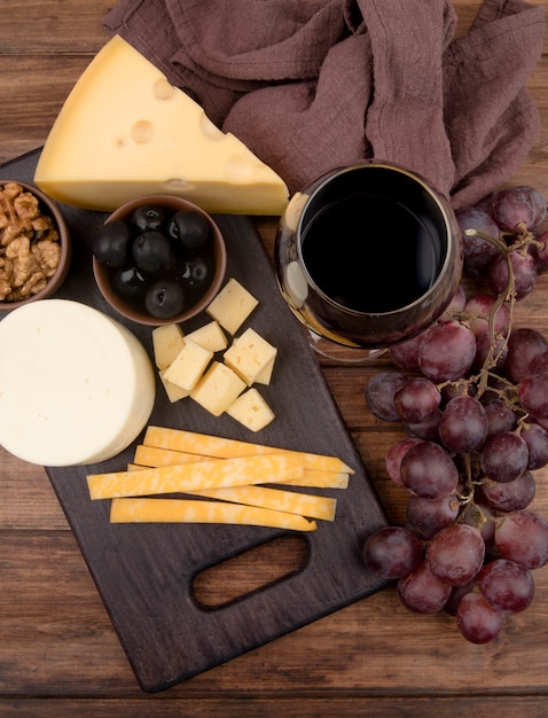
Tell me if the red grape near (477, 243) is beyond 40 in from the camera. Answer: No
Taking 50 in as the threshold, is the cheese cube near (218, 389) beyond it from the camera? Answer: No
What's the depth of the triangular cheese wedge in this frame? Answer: 19.5 in
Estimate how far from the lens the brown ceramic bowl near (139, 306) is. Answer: 19.6 in
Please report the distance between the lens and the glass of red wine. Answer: 17.0 in
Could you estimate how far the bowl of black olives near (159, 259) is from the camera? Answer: 18.5 in
